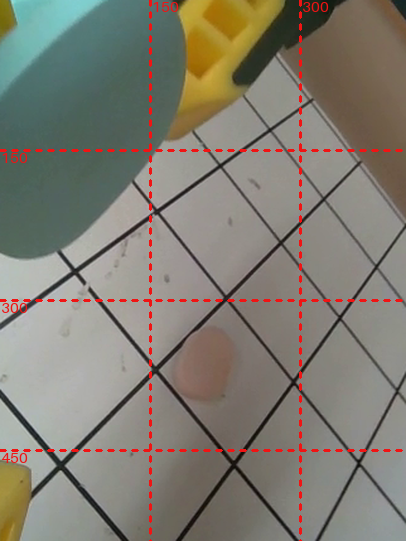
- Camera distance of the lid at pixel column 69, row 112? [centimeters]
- In this image, the depth of the lid at pixel column 69, row 112 is roughly 8.4 centimetres.
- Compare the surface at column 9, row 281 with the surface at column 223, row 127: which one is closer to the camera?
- Comparing the surface at column 9, row 281 with the surface at column 223, row 127, the nearer to the camera is the surface at column 9, row 281.
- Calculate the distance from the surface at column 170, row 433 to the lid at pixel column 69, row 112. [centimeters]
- Going straight from the surface at column 170, row 433 to the lid at pixel column 69, row 112 covers 33.7 centimetres.
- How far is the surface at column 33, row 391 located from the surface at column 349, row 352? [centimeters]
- The surface at column 349, row 352 lies at a distance from the surface at column 33, row 391 of about 31.9 centimetres.
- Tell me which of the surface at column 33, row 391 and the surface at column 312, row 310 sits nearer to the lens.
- Looking at the surface at column 33, row 391 and the surface at column 312, row 310, what sits nearer the lens is the surface at column 33, row 391.
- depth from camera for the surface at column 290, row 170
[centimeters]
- The distance from the camera to the surface at column 290, row 170 is 56.3 centimetres.
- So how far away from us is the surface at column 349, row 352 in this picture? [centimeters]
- The camera sees the surface at column 349, row 352 at a depth of 51.5 centimetres.
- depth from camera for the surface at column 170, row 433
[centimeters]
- From the lens, the surface at column 170, row 433 is about 38.5 centimetres away.
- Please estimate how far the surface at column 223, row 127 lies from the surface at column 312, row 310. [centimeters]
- The segment joining the surface at column 223, row 127 and the surface at column 312, row 310 has a length of 21.2 centimetres.
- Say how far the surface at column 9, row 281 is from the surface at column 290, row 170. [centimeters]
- As the crow flies, the surface at column 9, row 281 to the surface at column 290, row 170 is 33.8 centimetres.
